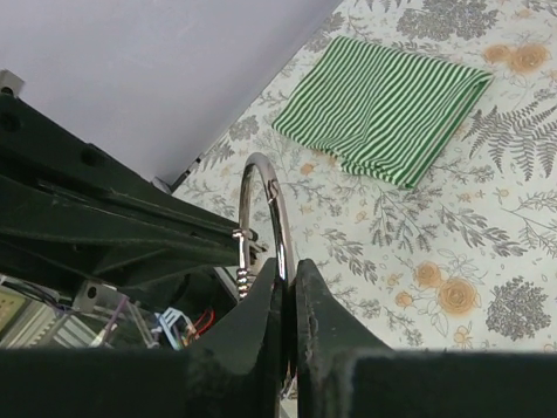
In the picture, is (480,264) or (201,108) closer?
(480,264)

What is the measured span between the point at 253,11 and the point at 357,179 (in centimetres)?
39.0

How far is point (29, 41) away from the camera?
0.66 meters

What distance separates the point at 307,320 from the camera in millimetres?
92

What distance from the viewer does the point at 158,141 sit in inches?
33.05

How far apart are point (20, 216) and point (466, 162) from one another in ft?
1.59

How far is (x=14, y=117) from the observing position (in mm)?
183

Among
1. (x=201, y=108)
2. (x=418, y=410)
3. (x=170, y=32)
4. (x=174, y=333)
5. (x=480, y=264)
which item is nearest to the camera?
(x=418, y=410)

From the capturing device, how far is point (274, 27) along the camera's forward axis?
2.752 ft

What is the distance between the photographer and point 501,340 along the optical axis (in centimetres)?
43.3

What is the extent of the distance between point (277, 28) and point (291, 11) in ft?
0.14

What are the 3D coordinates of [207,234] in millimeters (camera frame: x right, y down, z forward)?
(-31, 11, 205)

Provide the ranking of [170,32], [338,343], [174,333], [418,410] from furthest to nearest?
[170,32] > [174,333] > [338,343] > [418,410]

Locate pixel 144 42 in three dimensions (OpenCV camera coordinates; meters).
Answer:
(-0.214, -0.266, 0.737)

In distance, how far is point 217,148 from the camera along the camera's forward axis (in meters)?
0.81

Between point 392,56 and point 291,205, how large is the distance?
262mm

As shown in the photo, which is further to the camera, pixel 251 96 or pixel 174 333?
pixel 251 96

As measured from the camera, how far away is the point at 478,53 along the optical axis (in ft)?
1.96

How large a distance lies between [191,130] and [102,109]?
0.16m

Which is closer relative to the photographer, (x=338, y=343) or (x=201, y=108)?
(x=338, y=343)

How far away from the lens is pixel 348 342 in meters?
0.08

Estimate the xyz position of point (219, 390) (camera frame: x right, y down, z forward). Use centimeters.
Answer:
(-0.5, 1.5, 3.8)
